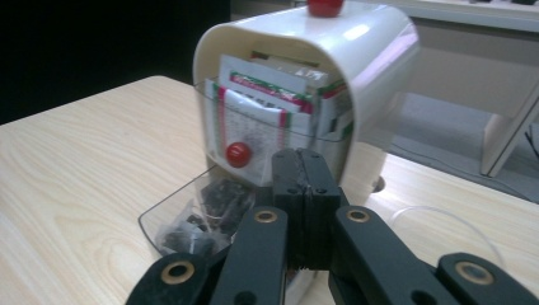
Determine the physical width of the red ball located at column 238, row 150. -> 1.6 centimetres.
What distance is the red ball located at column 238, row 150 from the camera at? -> 17.8 centimetres.
